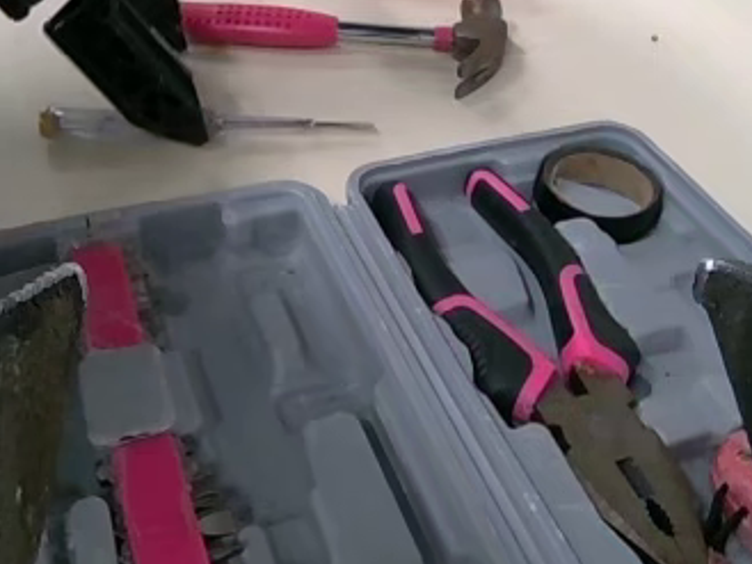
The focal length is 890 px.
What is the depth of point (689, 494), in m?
0.22
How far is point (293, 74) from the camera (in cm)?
38.9
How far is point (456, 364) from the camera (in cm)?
24.6
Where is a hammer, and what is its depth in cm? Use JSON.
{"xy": [476, 37], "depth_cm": 39.3}
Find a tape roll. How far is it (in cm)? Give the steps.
Location: (597, 167)
Edge pixels: (539, 169), (662, 213)
Span in the image = sqrt((662 - 539)**2 + (213 - 169)**2) = 131 px
True span ~ 4.3 cm
Distance = focal length * true span / span in the image = 890 * 4.3 / 131 = 29.2 cm
